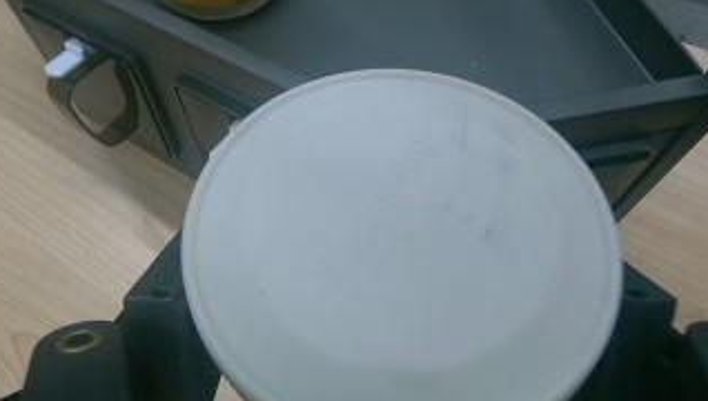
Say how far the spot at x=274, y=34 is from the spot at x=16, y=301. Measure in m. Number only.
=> 0.202
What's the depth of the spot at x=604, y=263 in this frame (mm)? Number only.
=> 71
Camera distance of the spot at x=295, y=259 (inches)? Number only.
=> 2.8
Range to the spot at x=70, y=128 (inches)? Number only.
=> 12.6
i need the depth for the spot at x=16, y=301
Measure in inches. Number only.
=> 10.0
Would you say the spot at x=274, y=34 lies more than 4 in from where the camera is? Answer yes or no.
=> yes
